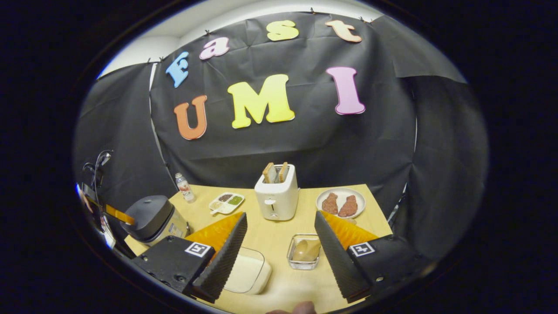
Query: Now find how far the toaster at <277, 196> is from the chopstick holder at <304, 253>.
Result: I'd say 22.5 centimetres.
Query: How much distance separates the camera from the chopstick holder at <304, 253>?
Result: I'd say 26.4 centimetres.
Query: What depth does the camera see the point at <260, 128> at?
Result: It's 74.7 centimetres away.
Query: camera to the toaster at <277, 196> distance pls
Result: Roughly 44.1 centimetres from the viewpoint.
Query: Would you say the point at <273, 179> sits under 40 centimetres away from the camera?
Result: no
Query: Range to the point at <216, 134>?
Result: It's about 78.9 centimetres away.
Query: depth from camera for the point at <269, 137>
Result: 75.5 centimetres.
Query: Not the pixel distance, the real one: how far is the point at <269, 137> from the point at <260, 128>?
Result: Approximately 7.5 centimetres.
